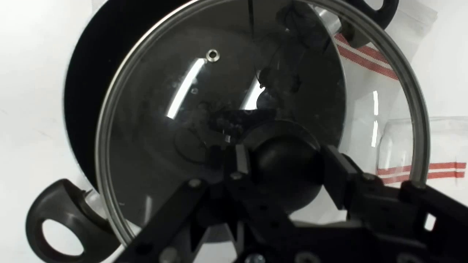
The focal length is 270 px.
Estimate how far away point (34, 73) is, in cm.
31.7
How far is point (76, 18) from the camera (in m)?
0.31
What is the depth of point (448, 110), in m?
0.39
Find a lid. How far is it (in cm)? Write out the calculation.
Location: (229, 77)
Edge pixels: (97, 135), (411, 70)
Size in the image = sqrt((411 - 97)**2 + (135 - 70)**2) = 321 px
Actual size ~ 24.9 cm
Depth = focal length * actual size / size in the image = 270 * 24.9 / 321 = 20.9 cm
